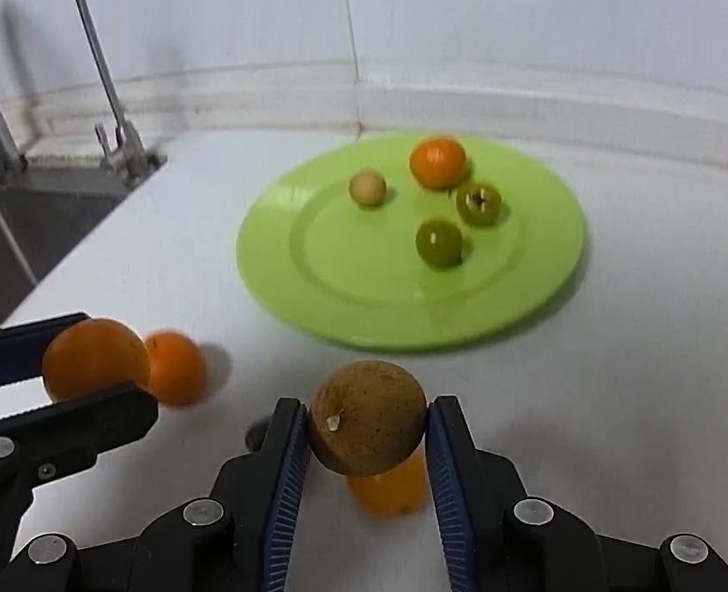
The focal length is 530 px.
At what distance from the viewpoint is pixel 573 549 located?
6.7cm

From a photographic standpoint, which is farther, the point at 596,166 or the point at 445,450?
the point at 596,166

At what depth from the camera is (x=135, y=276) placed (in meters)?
0.352

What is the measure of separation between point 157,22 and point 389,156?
309 mm

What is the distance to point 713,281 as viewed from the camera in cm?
27.5

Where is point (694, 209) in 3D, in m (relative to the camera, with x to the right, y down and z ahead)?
(0.240, -0.060, 0.327)

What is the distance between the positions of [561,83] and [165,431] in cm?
38.4

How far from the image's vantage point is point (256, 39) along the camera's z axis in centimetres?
45.6

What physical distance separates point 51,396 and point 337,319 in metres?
0.163

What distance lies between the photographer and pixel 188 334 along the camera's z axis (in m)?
0.304

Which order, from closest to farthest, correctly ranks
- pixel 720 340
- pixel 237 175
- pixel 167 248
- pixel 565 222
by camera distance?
1. pixel 720 340
2. pixel 565 222
3. pixel 167 248
4. pixel 237 175

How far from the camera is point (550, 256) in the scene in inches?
11.30

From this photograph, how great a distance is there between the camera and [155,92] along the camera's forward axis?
52.8 centimetres

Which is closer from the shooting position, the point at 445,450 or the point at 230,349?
the point at 445,450

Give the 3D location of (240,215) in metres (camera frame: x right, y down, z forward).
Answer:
(-0.094, -0.060, 0.391)

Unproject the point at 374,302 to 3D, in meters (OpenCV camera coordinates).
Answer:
(0.006, 0.004, 0.295)

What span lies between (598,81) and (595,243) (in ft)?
0.516

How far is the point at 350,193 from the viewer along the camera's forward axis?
361 millimetres

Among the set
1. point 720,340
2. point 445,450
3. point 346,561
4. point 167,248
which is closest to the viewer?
point 445,450

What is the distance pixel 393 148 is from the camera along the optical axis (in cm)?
39.6

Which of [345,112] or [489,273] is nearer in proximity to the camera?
[489,273]

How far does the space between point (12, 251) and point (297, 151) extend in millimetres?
299

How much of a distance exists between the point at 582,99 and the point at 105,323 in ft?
1.260
